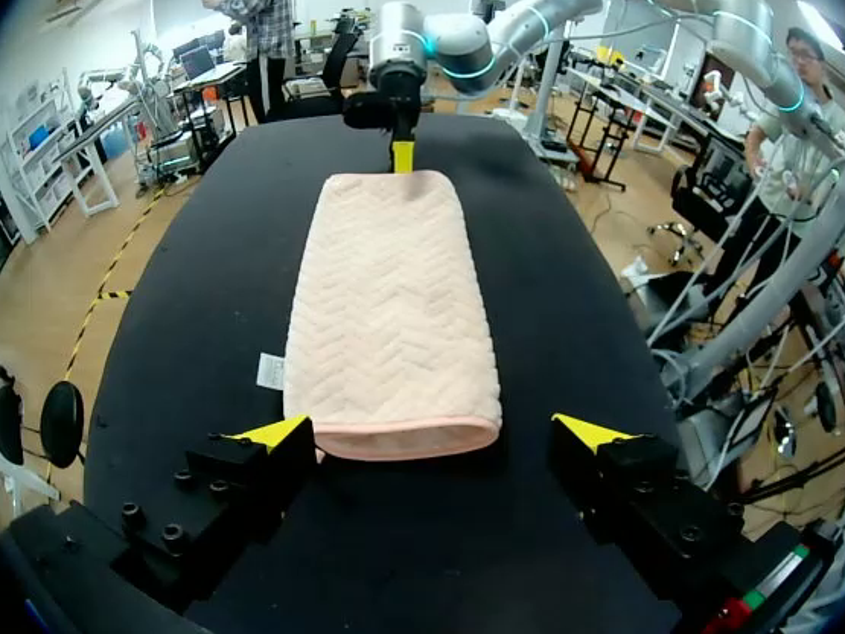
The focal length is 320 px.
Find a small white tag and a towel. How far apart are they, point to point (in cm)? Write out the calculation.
Small white tag: at (270, 366), depth ≈ 25.5 cm
Towel: at (392, 374), depth ≈ 24.1 cm
Gap in the image plane ≈ 11.1 cm
Depth gap = 25.5 - 24.1 = 1.4 cm
Total distance = sqrt(gap in the image plane^2 + depth gap^2) = sqrt(11.1^2 + 1.4^2) = 11.2 cm
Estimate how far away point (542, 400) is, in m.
0.280
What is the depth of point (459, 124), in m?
0.664
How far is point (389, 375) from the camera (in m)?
0.241
